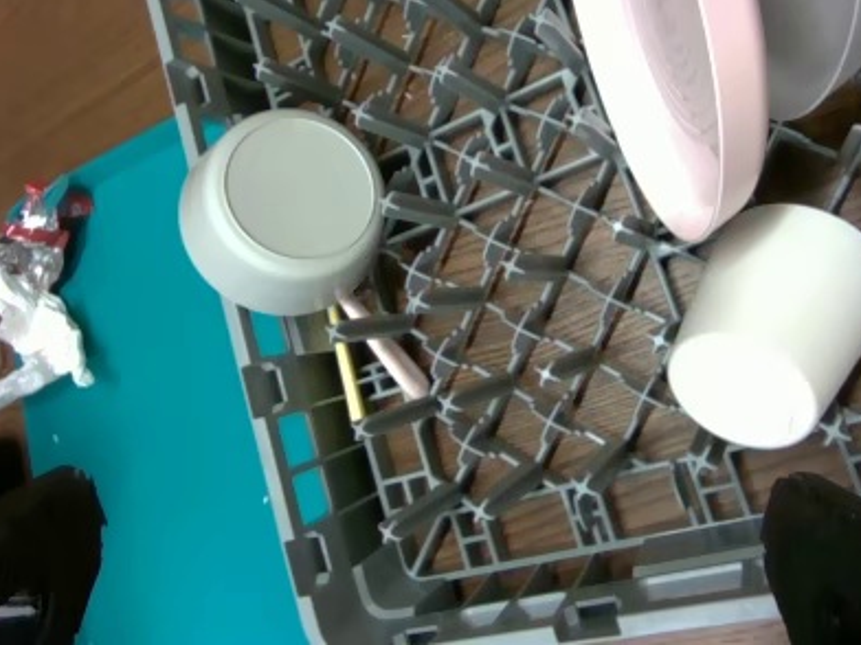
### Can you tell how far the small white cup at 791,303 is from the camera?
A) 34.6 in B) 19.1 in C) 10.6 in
C

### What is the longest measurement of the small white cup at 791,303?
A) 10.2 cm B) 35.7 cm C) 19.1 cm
A

